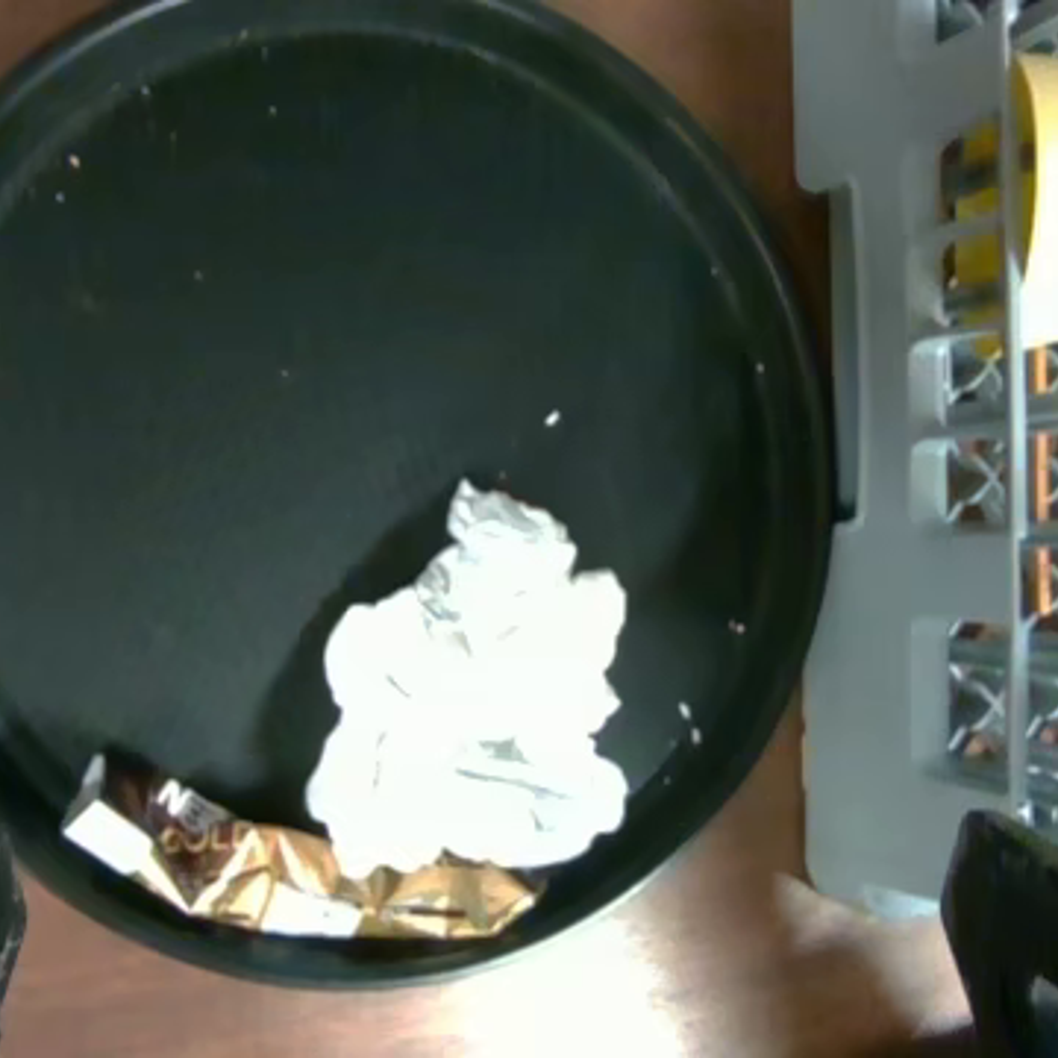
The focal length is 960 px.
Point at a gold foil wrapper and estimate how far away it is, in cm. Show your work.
Location: (242, 871)
Opposite edges: (68, 811), (494, 934)
Span in pixels = √((494 − 68)² + (934 − 811)²) = 443 px
True span ≈ 14.7 cm
Distance = focal length × true span ÷ span in pixels = 960 × 14.7 ÷ 443 = 31.9 cm
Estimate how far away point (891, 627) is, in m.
0.389
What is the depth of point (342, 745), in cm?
32.9
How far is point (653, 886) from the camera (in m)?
0.404
